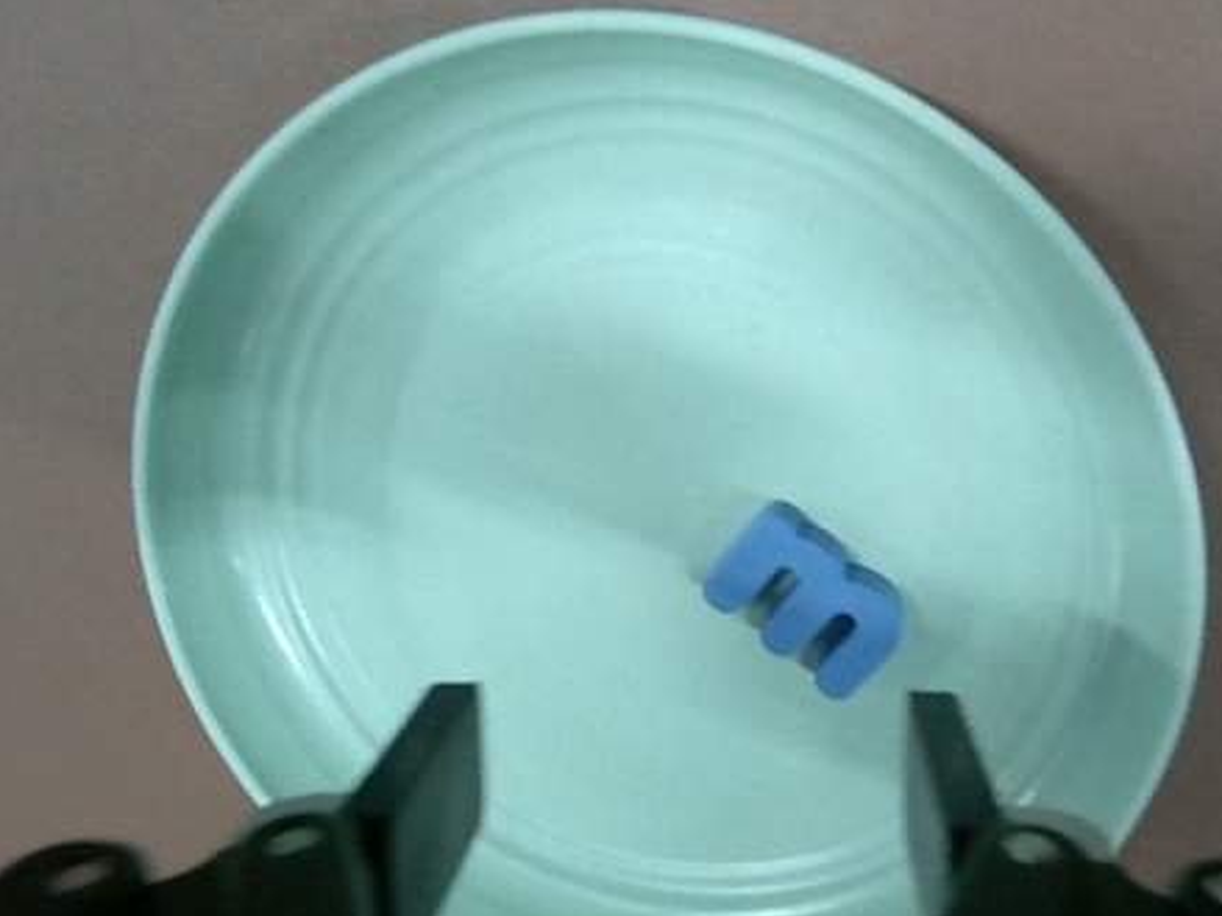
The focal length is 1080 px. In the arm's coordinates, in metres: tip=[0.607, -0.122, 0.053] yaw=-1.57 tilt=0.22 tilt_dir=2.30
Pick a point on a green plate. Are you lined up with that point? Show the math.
Green plate: at (416, 238)
Going straight down, the gripper lands at: (748, 623)
Gap right in the picture ≈ -0.064 m
Gap up in the picture ≈ 0.075 m
Picture right, in the arm's axes = (cos(yaw), sin(yaw)) = (cos(-1.57), sin(-1.57)) = (0.001, -1.000)
Picture up, in the arm's axes = (-sin(yaw), cos(yaw)) = (1.000, 0.001)
Move = gap right × picture right + gap up × picture up = -0.064 × (0.001, -1.000) + 0.075 × (1.000, 0.001) = (0.075, 0.064) m
New position = tip + move = (0.607, -0.122) + (0.075, 0.064) = (0.682, -0.058) m
Length of the move = √(0.075² + 0.064²) = 0.099 m
Lined up (within 0.02 m)? 0.099 ≥ 0.02, so no
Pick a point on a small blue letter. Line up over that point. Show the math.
Small blue letter: at (803, 594)
Going straight down, the gripper lands at: (748, 623)
Gap right in the picture ≈ 0.011 m
Gap up in the picture ≈ 0.008 m
Picture right, in the arm's axes = (cos(yaw), sin(yaw)) = (cos(-1.57), sin(-1.57)) = (0.001, -1.000)
Picture up, in the arm's axes = (-sin(yaw), cos(yaw)) = (1.000, 0.001)
Move = gap right × picture right + gap up × picture up = 0.011 × (0.001, -1.000) + 0.008 × (1.000, 0.001) = (0.008, -0.011) m
New position = tip + move = (0.607, -0.122) + (0.008, -0.011) = (0.615, -0.133) m
Length of the move = √(0.008² + (-0.011)²) = 0.014 m
Lined up to begin with (within 0.02 m)? 0.014 < 0.02, so yes
